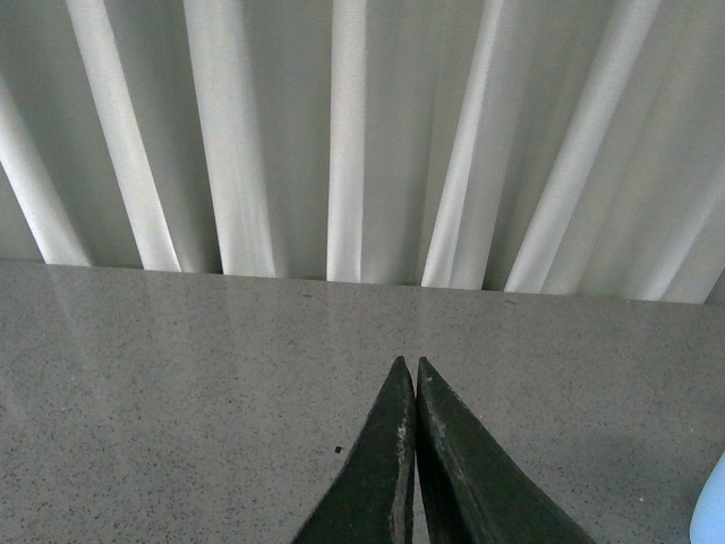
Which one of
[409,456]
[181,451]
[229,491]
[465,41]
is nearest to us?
[409,456]

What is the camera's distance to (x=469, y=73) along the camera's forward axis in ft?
1.59

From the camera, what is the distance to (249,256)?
2.091ft

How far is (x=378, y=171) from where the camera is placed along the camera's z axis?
552mm

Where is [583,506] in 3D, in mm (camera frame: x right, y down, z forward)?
(185, 189, 373)

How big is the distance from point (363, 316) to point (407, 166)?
199 mm

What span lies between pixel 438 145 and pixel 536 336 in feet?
0.87

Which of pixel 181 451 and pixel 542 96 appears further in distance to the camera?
pixel 542 96

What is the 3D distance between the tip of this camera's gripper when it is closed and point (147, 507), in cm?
35.1

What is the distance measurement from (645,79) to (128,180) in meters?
0.61

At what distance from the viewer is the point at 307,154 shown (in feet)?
1.90

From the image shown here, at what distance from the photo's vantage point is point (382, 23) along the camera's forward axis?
18.01 inches

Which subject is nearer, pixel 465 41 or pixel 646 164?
pixel 465 41

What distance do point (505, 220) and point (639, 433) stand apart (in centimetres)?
29.5

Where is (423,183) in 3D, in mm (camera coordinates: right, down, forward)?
(80, -125, 591)

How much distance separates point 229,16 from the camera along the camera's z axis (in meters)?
0.45

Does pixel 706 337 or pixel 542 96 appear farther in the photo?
pixel 706 337

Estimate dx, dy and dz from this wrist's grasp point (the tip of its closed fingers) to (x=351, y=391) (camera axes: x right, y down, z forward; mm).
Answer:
(-19, 96, 371)

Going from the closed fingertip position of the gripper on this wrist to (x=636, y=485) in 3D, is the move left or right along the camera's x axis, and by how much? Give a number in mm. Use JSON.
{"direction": "right", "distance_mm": 231}

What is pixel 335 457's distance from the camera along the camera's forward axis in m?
0.40

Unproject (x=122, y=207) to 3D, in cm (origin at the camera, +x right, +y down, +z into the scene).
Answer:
(-33.7, -10.0, 63.5)

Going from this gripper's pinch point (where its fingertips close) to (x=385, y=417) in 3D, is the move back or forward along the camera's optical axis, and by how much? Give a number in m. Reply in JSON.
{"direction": "back", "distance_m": 0.024}

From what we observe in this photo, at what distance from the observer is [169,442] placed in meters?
0.41

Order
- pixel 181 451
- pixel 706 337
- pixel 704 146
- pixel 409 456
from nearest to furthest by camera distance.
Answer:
1. pixel 409 456
2. pixel 181 451
3. pixel 704 146
4. pixel 706 337

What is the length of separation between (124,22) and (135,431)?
414mm

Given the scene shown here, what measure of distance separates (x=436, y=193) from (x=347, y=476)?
54.7cm

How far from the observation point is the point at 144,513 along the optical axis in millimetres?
352
